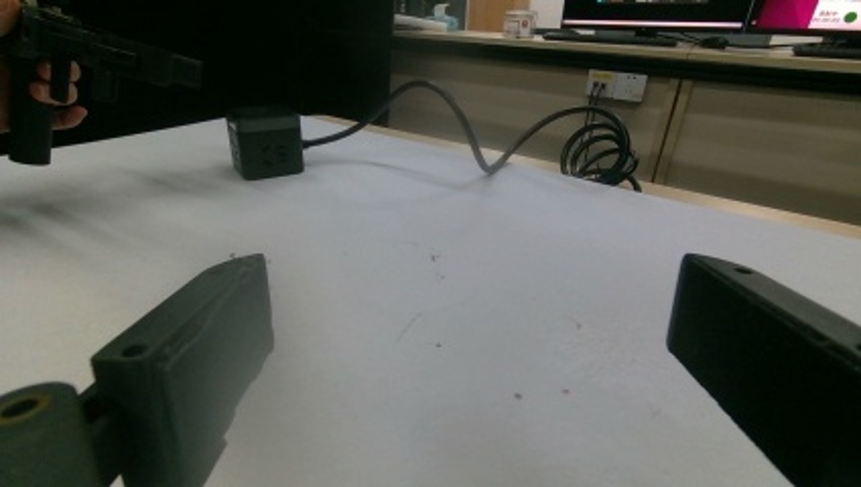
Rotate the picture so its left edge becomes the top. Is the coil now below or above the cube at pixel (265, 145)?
below
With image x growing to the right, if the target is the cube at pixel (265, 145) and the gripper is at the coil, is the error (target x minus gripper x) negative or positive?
negative
